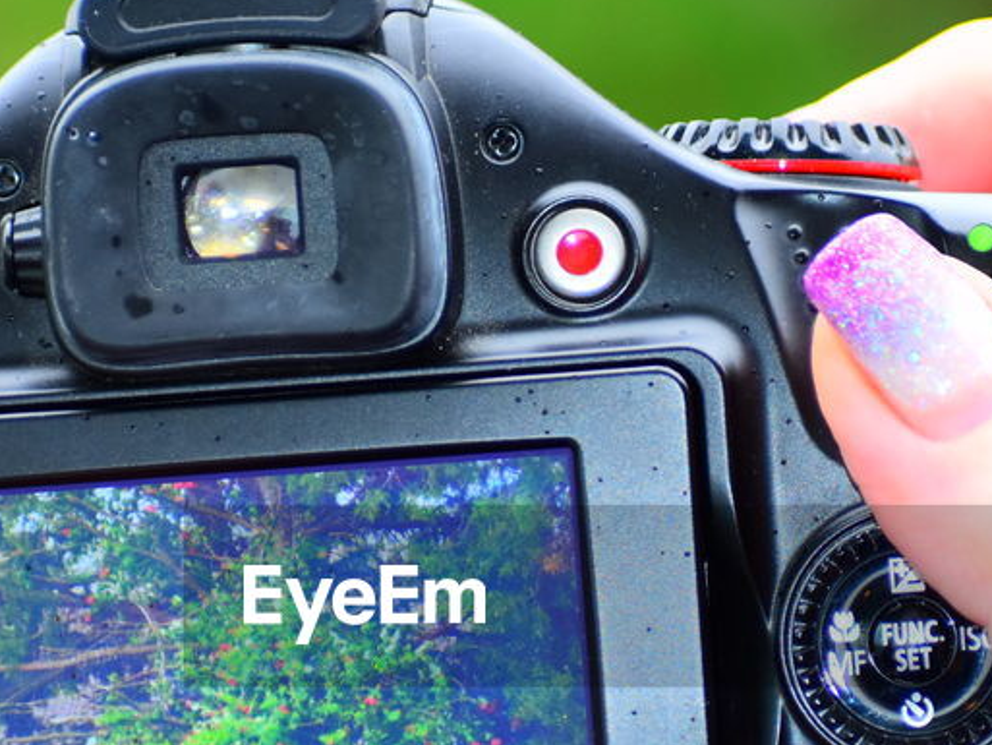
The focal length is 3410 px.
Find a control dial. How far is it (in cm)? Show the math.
Pixel: (801, 148)
Edges: (660, 134), (915, 157)
Size in pixels = sqrt((915 - 660)^2 + (157 - 134)^2) = 256 px
True size ≈ 2.1 cm
Distance = focal length * true size / size in pixels = 3410 * 2.1 / 256 = 28.0 cm
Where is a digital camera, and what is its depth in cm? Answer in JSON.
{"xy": [360, 562], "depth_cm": 27.4}
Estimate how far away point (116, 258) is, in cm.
27.3
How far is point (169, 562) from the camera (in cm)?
27.5
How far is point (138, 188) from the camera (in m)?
0.274
